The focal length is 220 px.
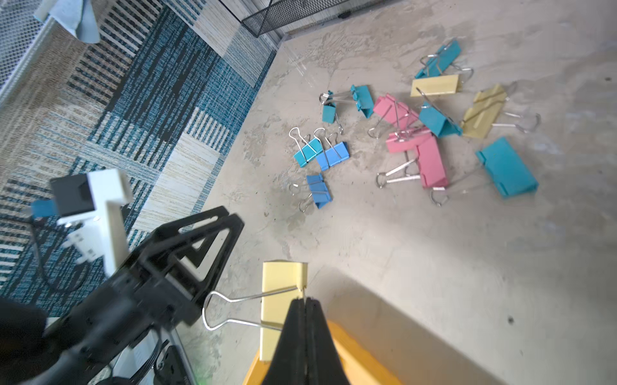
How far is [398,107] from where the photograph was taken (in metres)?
0.272

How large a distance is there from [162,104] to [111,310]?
1.550 feet

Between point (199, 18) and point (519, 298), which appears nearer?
point (519, 298)

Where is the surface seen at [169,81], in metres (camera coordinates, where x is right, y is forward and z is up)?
(-0.321, 0.513, 0.243)

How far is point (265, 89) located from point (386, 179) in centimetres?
43.1

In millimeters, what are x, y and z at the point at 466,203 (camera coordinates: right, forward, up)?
(167, 224, -12)

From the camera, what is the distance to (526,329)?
17.2 cm

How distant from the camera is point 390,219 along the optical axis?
0.266 meters

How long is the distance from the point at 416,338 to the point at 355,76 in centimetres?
37.3

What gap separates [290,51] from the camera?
0.570 metres

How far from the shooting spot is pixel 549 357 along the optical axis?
16.1cm

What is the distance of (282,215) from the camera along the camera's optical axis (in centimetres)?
38.1

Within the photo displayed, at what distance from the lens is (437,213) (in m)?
0.237

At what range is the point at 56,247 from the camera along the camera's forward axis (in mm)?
448

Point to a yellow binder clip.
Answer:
(279, 286)

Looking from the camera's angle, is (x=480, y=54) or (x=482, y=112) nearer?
(x=482, y=112)

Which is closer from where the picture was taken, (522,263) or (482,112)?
(522,263)

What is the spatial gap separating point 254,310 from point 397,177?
286 millimetres
